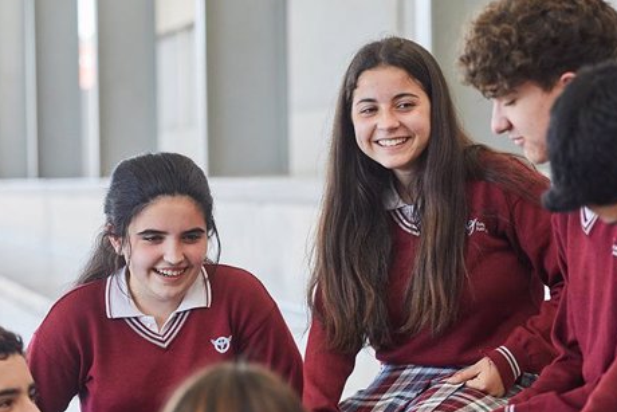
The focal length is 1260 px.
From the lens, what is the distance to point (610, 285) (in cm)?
216

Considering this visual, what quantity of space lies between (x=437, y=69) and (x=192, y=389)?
160cm

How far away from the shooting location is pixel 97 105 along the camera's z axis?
520 inches

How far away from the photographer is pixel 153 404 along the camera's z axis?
9.29ft

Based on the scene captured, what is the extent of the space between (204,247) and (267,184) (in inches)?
175

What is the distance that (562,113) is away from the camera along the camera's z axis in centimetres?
173

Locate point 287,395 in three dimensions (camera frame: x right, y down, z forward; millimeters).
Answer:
(-24, 220, 1462)

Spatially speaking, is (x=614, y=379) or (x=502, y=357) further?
(x=502, y=357)

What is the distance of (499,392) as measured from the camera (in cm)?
260

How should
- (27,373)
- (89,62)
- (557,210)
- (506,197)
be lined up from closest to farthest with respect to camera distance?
(557,210) → (27,373) → (506,197) → (89,62)

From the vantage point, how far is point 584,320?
7.52 feet

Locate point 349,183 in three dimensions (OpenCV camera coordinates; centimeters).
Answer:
(9, -5, 289)

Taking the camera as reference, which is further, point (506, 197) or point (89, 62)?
point (89, 62)

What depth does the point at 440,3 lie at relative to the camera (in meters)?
5.60

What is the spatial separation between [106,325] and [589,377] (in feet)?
3.77

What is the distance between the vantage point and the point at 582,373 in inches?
92.2

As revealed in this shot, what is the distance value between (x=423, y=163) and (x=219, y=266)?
1.78ft

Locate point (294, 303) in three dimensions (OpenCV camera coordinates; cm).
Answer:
(-7, 47, 607)

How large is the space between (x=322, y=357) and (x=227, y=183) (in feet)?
17.7

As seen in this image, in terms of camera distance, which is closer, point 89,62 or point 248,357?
point 248,357

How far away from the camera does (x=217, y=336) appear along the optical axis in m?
2.88

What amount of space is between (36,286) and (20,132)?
10.8 meters

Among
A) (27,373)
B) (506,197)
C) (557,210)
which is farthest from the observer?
(506,197)
